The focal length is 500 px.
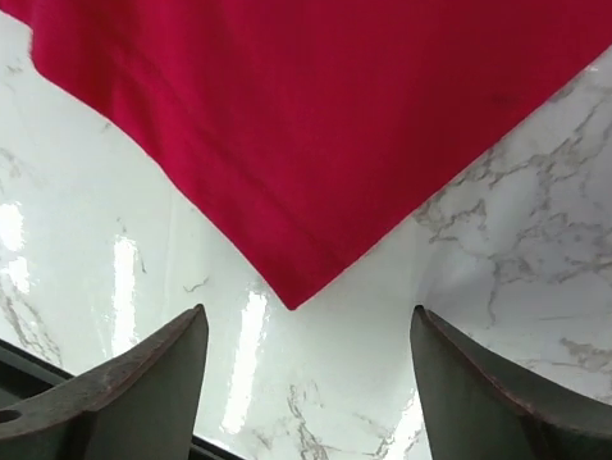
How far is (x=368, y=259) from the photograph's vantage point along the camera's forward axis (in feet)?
0.492

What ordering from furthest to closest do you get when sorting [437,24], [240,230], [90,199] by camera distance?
1. [90,199]
2. [240,230]
3. [437,24]

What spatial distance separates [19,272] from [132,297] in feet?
0.190

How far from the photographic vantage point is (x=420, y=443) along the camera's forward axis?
172 millimetres

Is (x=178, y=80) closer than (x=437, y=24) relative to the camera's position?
No

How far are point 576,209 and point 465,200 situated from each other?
27 mm

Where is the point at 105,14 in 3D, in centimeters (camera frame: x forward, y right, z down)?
(14.5, -5.7, -6.1)

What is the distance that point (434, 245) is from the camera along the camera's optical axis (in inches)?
5.54

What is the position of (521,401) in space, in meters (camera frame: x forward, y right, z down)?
(0.079, 0.035, 0.028)

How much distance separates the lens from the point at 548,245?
5.10 inches

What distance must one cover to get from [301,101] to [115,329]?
0.127 m

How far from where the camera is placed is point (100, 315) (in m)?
0.204

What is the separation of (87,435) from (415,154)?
98 millimetres

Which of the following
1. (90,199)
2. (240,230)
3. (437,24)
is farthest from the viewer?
(90,199)

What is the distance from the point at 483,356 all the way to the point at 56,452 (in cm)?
7.9

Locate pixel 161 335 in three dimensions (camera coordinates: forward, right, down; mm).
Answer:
(121, -35, 25)

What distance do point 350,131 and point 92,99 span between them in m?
0.083

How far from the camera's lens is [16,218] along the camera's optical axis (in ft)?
0.651

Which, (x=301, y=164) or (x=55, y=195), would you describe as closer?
(x=301, y=164)

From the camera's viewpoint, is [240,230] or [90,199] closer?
[240,230]

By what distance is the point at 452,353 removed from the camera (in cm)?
10.5

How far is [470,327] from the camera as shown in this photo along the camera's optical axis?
147 mm

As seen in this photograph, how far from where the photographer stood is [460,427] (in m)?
0.098
